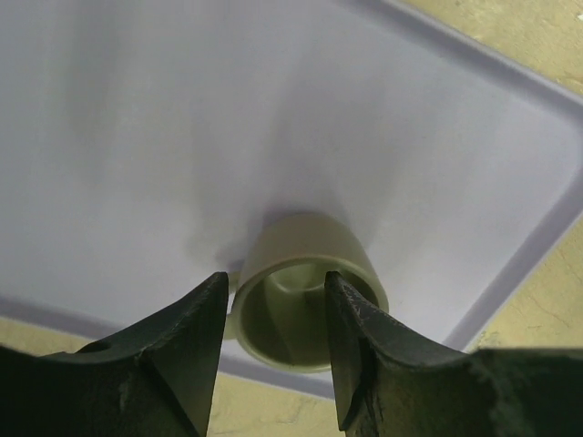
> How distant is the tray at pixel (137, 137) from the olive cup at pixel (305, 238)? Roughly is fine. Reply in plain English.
About 93 millimetres apart.
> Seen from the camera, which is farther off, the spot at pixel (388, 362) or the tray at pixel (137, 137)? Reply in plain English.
The tray at pixel (137, 137) sits farther back.
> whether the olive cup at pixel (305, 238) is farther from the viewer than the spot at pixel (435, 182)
no
